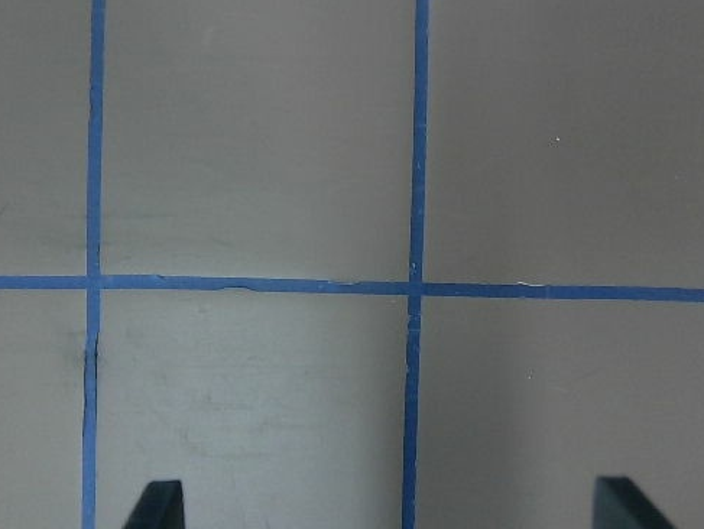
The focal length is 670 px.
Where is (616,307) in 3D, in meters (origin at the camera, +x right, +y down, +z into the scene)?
(0.197, 0.032, 0.505)

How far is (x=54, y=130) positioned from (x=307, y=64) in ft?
0.64

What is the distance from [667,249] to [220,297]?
1.099 feet

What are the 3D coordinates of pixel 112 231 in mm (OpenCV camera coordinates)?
(-179, -24, 495)

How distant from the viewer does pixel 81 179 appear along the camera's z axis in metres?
0.49

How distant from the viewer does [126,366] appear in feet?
1.64

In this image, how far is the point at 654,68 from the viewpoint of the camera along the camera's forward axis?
19.62 inches

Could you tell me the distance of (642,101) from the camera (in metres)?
0.50

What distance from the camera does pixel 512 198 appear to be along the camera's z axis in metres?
0.50

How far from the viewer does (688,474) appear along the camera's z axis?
1.674 feet

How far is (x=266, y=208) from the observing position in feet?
1.63

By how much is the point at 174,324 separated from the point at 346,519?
195mm

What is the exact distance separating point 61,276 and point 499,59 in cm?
36.4

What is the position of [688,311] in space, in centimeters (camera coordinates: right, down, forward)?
(25.1, 3.5, 50.6)

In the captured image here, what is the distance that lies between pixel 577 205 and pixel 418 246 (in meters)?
0.12

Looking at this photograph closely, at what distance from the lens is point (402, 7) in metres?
0.49

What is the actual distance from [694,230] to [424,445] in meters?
0.26

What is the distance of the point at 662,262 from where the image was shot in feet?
1.65
